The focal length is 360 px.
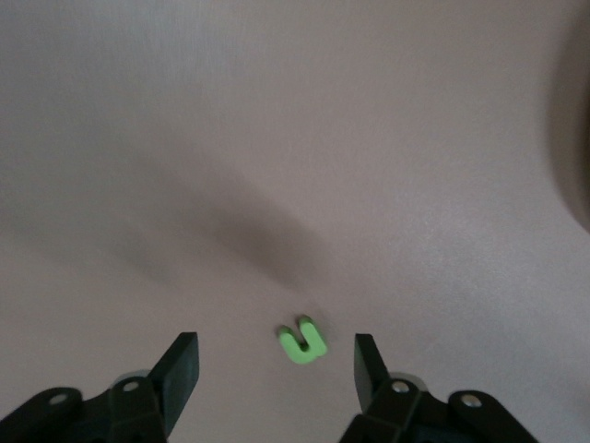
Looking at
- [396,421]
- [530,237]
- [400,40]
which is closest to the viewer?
[396,421]

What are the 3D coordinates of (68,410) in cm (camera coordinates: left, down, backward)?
(6.4, 5.2, -9.9)

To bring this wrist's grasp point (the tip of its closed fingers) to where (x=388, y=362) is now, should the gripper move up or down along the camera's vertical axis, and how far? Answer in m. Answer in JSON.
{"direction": "down", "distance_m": 0.025}

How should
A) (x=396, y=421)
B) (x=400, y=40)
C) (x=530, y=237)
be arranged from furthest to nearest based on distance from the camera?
(x=530, y=237), (x=400, y=40), (x=396, y=421)

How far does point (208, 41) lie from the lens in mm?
190

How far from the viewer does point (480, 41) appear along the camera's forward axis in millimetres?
191

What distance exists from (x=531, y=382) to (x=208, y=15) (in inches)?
11.61

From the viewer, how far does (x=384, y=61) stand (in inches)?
7.59

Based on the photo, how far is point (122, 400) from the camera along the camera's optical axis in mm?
103

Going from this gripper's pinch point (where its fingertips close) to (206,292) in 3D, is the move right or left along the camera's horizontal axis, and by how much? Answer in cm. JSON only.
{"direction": "left", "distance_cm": 4.5}

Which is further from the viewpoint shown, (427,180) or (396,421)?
(427,180)

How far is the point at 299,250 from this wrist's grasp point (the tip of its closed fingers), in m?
0.068

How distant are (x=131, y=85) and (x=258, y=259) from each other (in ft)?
0.392

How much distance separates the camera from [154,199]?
0.205 metres

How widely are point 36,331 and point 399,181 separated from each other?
0.240m

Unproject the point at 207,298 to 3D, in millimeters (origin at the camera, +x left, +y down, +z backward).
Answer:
(55, 44, -217)

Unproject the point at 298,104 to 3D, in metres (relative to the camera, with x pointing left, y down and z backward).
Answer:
(0.000, -0.066, -0.197)

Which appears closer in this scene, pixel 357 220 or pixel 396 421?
pixel 396 421

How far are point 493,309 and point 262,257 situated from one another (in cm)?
14.7

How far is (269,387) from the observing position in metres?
0.229

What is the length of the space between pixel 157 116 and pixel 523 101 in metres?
0.204

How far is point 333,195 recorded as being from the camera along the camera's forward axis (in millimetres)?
206

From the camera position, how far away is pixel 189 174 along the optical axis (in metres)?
0.203

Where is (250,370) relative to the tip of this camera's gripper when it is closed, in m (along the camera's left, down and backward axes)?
(0.020, 0.030, -0.063)

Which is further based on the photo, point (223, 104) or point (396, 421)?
point (223, 104)

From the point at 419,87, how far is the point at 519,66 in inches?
2.18

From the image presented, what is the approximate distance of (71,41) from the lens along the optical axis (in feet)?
0.619
